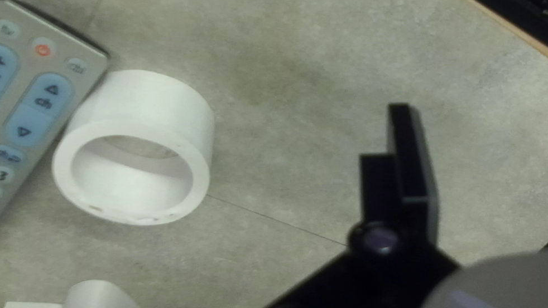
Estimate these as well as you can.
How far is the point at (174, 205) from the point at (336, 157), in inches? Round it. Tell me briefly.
Roughly 3in.
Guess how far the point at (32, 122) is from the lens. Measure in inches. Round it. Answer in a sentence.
Its depth is about 11in.
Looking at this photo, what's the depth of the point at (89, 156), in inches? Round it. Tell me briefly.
Looks like 11in.
